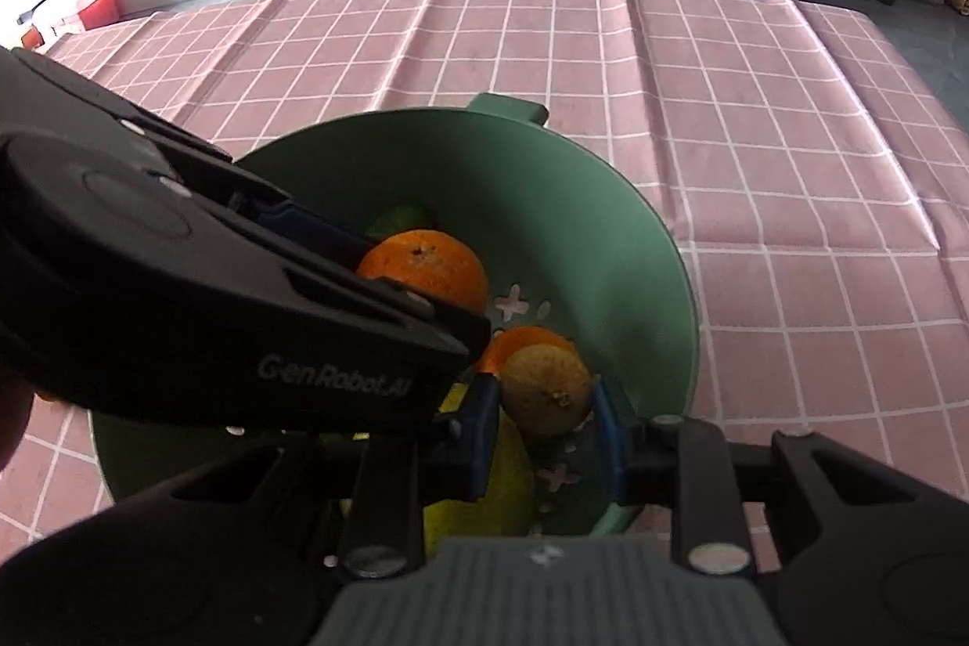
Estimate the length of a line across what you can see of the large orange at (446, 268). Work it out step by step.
Real span ~ 3.7 cm
Endpoints: (375, 246), (488, 282)
Span in the image = sqrt((488 - 375)**2 + (282 - 246)**2) = 119 px
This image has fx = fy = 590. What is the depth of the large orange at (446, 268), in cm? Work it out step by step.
Distance from the camera = focal length * real span / span in the image = 590 * 3.7 / 119 = 18.3 cm
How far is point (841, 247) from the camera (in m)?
0.293
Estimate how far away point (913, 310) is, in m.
0.261
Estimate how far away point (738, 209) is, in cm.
30.9
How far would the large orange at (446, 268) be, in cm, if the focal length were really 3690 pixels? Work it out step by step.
Distance from the camera = focal length * real span / span in the image = 3690 * 3.7 / 119 = 114.7 cm
